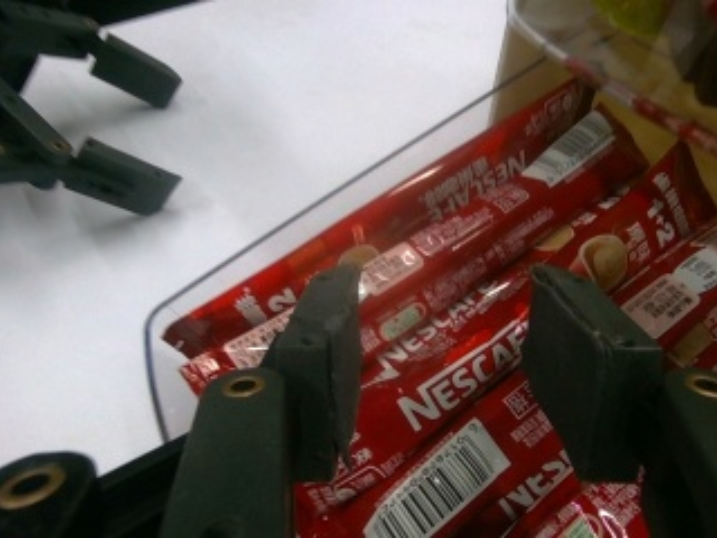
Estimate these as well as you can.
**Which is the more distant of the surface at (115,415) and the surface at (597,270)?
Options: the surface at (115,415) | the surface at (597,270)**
the surface at (115,415)

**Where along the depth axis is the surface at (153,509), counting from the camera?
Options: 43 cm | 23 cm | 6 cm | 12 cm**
6 cm

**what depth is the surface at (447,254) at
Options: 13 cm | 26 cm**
13 cm

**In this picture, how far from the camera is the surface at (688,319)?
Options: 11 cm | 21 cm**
11 cm

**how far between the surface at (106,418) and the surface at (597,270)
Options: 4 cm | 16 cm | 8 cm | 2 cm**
16 cm

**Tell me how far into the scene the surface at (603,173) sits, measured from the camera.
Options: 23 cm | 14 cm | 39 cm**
14 cm

